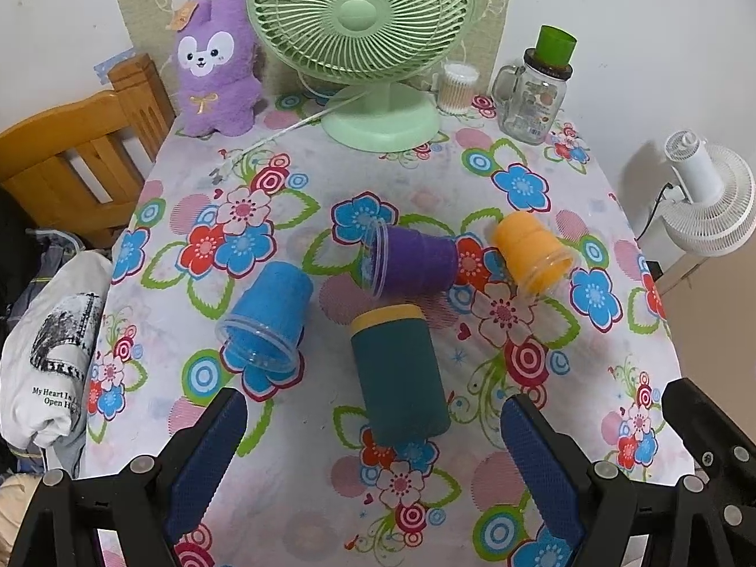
Is it the cotton swab jar or the purple cup at (414, 261) that's closer to the camera? Reply in plain English.
The purple cup is nearer the lens.

Judging by the image, how wide do you think the blue cup at (268, 318) is (cm)? Reply in plain English.
It's about 6.3 centimeters across.

